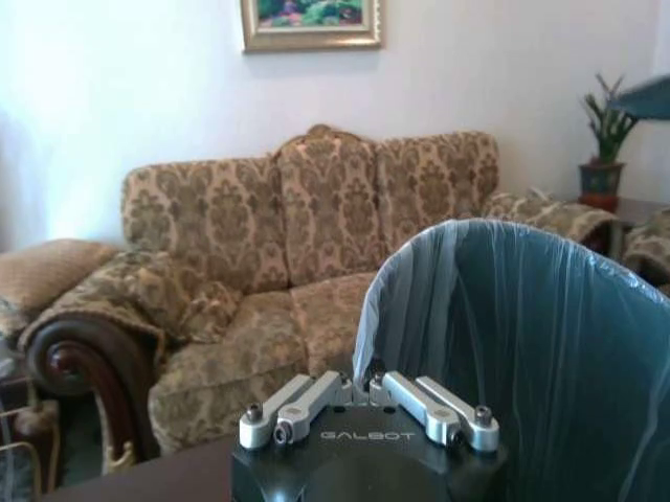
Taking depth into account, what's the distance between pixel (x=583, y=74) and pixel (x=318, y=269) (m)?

2.22m.

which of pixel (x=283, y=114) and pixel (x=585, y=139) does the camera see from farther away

Pixel (x=585, y=139).

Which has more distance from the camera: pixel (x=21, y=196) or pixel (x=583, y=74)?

Pixel (x=583, y=74).

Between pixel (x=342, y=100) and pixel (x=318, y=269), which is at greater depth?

Pixel (x=342, y=100).

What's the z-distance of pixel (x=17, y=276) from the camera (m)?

1.36m.

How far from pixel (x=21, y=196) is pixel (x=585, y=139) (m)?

3.57m.

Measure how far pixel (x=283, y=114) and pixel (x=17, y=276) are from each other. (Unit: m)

1.33m.

